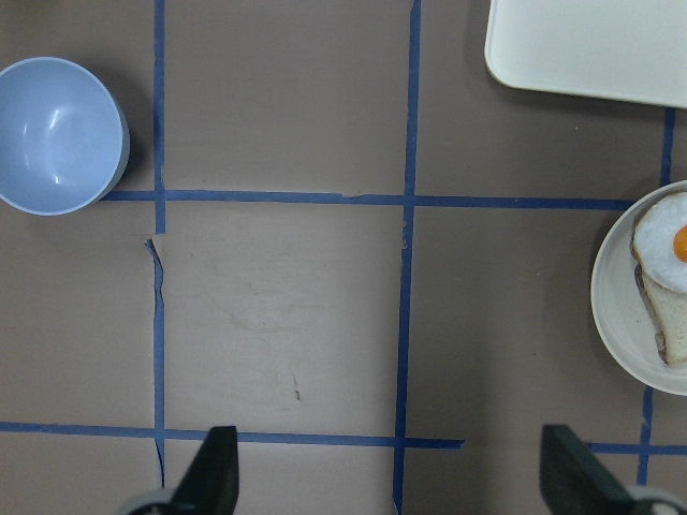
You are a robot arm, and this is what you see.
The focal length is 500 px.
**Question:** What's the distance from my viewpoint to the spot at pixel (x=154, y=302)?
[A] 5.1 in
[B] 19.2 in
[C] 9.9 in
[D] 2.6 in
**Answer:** [B]

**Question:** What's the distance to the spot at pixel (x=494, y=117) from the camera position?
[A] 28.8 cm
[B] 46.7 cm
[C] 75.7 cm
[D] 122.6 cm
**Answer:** [B]

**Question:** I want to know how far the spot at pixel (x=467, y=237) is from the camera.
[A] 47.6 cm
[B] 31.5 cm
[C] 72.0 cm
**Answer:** [A]

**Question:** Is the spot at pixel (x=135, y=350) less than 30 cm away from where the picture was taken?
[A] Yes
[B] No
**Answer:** [B]

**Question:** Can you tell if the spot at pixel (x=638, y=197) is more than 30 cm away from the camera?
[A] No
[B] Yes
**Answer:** [B]

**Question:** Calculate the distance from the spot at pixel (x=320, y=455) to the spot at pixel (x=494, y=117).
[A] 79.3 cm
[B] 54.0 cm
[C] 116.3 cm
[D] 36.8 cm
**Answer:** [D]

